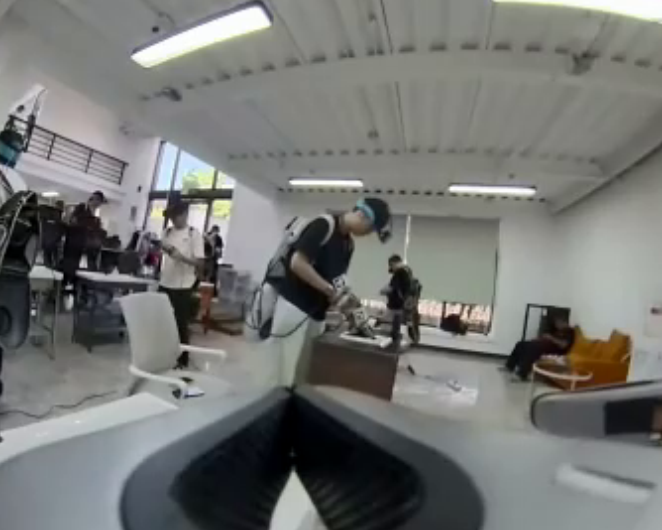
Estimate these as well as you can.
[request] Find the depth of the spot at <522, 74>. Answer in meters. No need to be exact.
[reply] 1.8
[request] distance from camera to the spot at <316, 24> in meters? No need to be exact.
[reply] 1.8
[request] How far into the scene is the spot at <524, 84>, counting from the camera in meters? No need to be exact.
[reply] 2.1
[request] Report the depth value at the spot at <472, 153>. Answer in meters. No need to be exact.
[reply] 3.6
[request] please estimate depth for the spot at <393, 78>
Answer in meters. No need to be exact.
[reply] 2.0
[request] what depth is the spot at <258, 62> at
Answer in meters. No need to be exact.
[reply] 2.2
